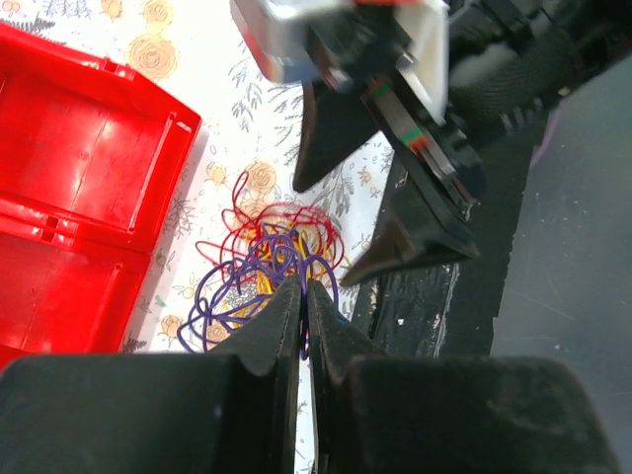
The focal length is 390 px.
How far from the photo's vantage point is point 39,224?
25.3cm

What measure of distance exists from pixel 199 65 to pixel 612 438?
0.550m

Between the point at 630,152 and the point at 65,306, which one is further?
the point at 630,152

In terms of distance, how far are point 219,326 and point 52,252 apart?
6.04 inches

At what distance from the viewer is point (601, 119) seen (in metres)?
0.403

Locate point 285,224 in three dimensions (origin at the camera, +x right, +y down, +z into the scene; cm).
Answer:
(-2.0, -1.4, 35.3)

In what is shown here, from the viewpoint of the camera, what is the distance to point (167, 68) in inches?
13.48

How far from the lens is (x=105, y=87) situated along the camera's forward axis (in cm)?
29.0

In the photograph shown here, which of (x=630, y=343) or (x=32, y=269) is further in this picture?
(x=630, y=343)

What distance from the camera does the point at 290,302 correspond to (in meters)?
0.113

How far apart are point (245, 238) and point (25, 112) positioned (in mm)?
213

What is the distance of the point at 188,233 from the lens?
0.341 m

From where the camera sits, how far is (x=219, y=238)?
1.131 feet

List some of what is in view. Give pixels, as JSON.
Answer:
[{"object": "cables", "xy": [265, 259]}]

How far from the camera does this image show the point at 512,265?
383 millimetres

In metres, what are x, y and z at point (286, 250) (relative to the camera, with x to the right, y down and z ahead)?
(-0.019, 0.009, 0.352)

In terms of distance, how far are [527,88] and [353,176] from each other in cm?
22.0

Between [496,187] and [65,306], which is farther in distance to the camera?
[496,187]
